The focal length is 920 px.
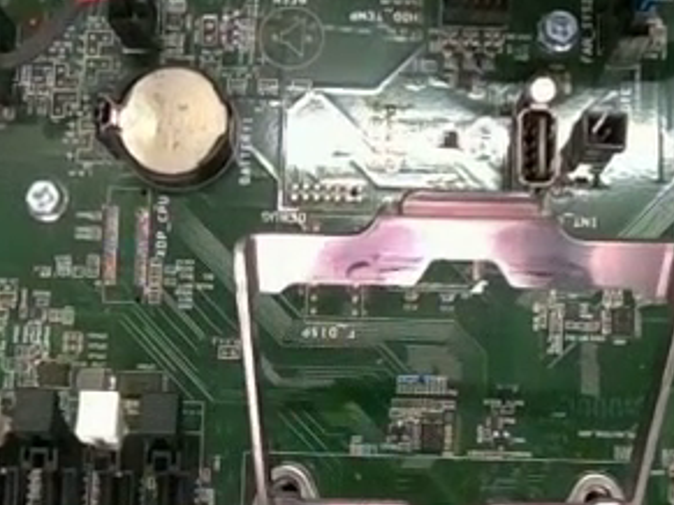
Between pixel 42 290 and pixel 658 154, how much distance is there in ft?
0.384

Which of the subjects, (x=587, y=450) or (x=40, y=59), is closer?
(x=587, y=450)

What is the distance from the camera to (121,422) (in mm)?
152

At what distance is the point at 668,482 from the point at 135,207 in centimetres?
11.0

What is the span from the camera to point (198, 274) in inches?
6.76

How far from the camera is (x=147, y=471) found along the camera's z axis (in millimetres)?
161

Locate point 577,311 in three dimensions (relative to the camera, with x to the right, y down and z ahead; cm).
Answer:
(4.4, 1.1, 16.7)

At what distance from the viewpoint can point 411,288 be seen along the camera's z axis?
0.556ft

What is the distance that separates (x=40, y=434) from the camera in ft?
0.496

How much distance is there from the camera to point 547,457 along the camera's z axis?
16.1 centimetres

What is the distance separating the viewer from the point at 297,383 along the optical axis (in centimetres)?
16.6

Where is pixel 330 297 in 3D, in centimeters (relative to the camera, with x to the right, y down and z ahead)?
(-0.1, 0.9, 16.9)

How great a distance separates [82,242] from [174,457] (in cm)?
4.4

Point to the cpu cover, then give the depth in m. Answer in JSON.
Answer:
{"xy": [332, 251], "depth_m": 0.120}

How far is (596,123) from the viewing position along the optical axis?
16.5 cm

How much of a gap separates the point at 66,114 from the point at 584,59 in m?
0.098
